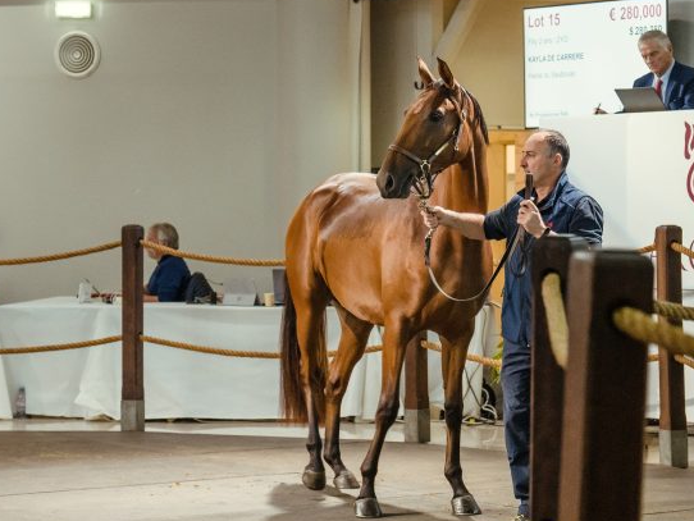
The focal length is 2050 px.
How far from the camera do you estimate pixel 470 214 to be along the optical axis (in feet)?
25.2

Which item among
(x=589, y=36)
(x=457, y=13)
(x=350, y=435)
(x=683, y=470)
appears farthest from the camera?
(x=457, y=13)

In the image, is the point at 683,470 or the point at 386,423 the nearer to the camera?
the point at 386,423

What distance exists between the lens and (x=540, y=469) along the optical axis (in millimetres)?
3114

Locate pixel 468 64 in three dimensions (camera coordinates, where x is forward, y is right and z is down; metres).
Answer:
(20.36, 1.20, -1.95)

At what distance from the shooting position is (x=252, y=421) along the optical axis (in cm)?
1308

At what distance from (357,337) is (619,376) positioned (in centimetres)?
676

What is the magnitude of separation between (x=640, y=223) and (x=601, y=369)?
27.0ft

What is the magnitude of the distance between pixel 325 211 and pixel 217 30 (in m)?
9.66

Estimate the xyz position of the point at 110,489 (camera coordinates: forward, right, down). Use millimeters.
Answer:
(8941, -1032, 1001)

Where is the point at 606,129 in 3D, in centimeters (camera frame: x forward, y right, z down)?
(1093, 138, -70)

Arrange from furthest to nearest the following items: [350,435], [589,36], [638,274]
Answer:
[589,36], [350,435], [638,274]

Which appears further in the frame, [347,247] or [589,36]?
[589,36]

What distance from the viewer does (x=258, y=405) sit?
1289 centimetres

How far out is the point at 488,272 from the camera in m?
8.12

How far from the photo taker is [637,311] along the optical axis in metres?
2.66

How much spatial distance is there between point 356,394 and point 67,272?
6.48 m

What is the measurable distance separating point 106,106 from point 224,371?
6452mm

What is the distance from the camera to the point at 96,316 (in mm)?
13044

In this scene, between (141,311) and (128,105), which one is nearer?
(141,311)

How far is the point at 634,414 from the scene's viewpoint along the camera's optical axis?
8.88ft

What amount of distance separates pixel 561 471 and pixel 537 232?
4.04 m

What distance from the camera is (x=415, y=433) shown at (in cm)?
1142
